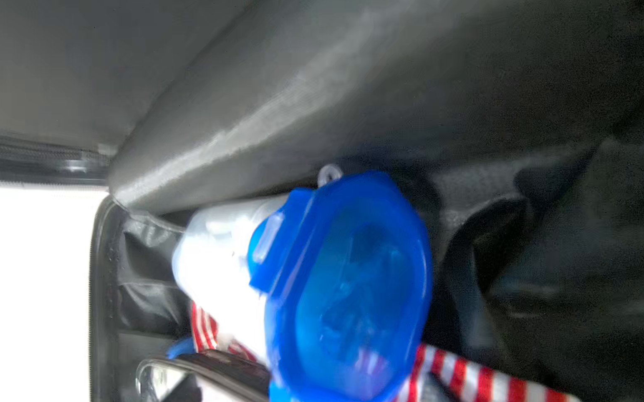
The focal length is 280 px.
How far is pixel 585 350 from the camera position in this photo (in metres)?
0.088

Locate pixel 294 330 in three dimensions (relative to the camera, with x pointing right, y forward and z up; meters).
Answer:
(-0.008, 0.080, -0.036)

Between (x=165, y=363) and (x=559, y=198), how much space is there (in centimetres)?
23.9

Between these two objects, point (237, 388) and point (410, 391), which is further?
point (237, 388)

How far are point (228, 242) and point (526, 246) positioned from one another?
5.03 inches

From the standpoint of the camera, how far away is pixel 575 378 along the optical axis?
89mm

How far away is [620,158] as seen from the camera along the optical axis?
0.078 m

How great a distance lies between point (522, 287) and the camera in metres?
0.100

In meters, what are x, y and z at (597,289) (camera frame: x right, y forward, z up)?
(0.081, 0.086, -0.025)

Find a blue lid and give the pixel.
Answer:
(343, 297)

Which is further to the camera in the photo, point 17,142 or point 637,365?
point 17,142

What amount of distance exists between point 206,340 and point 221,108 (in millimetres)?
185

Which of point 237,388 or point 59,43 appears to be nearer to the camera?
point 59,43

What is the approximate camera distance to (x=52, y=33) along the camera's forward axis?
90 mm

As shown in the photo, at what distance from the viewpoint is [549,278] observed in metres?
0.094

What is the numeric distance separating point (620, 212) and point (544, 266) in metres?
0.025

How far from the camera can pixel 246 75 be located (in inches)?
3.40

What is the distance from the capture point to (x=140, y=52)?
10.1cm
